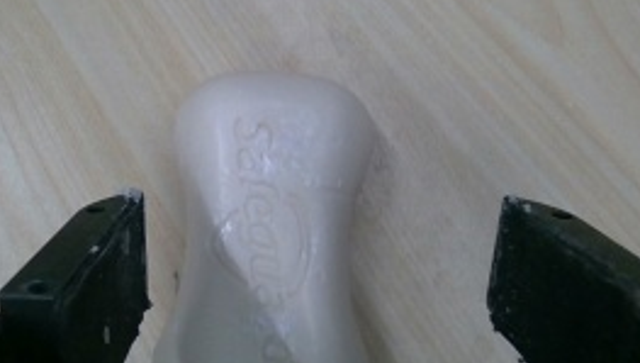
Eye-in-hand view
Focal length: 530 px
measured depth of the surface at x=626, y=218 - 162 millimeters
the surface at x=451, y=257 observed depth - 153 millimeters
greater camera distance (the surface at x=422, y=337, the surface at x=361, y=354) - the surface at x=422, y=337
dist the surface at x=361, y=354 to the soap bar at x=268, y=274 - 29 millimeters
